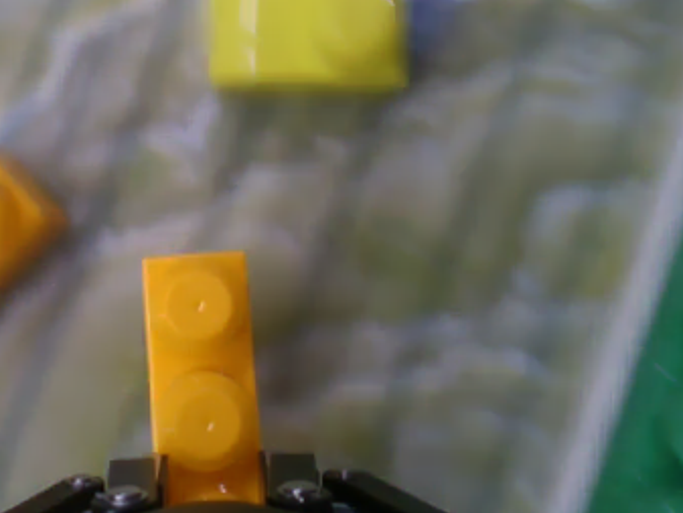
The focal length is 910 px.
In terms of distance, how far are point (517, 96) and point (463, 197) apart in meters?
0.04

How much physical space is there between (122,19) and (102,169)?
54 mm

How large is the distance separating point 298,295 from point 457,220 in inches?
2.41

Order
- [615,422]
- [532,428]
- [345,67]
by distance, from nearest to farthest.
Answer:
[345,67] → [615,422] → [532,428]

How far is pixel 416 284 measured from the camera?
32.6 centimetres

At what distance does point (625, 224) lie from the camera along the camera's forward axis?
33.2 cm

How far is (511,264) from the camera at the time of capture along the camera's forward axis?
0.33m

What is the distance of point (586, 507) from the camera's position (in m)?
0.31

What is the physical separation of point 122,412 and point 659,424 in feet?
0.56

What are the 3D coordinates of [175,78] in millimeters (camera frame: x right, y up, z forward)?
(-58, 63, 317)

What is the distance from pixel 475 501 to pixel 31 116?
0.673 feet

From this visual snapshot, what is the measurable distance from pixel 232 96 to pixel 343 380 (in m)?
0.11

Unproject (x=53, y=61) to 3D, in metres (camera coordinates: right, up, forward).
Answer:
(-0.102, 0.069, 0.313)

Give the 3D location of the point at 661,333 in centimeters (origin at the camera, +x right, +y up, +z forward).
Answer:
(9.5, -2.3, 29.1)

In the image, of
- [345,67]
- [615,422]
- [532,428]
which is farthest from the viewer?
[532,428]

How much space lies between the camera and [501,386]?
32.9 centimetres

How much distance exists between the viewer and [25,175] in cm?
30.7

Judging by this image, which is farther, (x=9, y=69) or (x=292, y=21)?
(x=9, y=69)

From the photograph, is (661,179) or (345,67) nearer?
(345,67)

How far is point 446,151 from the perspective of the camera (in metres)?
0.33

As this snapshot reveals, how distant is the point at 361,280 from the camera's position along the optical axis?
0.32m

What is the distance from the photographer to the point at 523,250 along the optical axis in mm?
329

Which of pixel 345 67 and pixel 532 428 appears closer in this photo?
pixel 345 67
